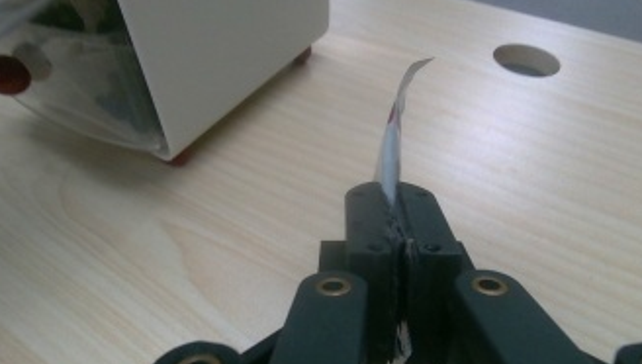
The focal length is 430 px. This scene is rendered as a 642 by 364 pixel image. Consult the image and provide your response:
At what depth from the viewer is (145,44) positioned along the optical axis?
170 millimetres

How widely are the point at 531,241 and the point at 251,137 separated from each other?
0.518ft

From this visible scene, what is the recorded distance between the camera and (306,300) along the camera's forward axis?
0.068m

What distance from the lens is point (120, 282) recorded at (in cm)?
18.3

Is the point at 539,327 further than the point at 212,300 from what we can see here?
No

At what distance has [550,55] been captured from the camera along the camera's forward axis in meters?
0.316

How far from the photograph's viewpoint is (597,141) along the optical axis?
0.245 m

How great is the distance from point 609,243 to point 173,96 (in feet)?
0.702

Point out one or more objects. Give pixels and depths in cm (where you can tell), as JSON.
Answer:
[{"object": "thin packet", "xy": [394, 137]}, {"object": "dispenser box", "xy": [216, 20], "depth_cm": 19.9}]

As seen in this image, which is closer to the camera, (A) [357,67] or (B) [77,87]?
(B) [77,87]

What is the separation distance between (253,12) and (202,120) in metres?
0.061

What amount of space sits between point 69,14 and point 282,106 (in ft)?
0.418

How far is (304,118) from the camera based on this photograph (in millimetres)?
260

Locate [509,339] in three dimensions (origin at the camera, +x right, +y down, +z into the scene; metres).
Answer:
(0.026, 0.022, 0.057)

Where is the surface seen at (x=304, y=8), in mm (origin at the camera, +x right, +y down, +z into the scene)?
(-10, -106, 262)

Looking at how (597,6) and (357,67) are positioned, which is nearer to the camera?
(357,67)

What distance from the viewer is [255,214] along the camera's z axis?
0.208m

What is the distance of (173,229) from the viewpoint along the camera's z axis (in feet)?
0.663
